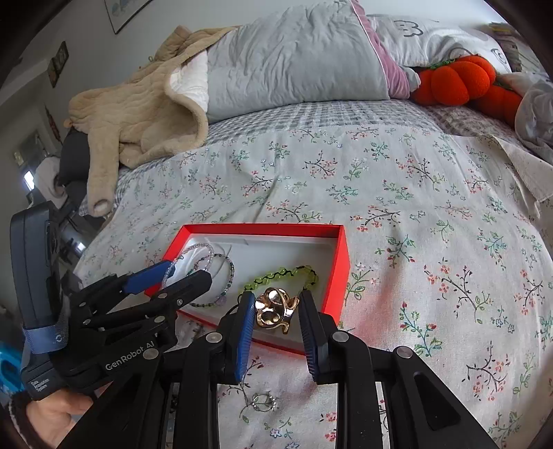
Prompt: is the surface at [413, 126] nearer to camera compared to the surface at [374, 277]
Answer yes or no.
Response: no

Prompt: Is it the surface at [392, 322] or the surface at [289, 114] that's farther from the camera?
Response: surface at [289, 114]

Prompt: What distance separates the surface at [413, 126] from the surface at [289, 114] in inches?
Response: 12.3

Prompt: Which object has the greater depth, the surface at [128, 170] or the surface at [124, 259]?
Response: surface at [128, 170]

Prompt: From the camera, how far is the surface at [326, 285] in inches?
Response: 5.7

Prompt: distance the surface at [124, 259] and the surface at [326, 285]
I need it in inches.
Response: 14.0

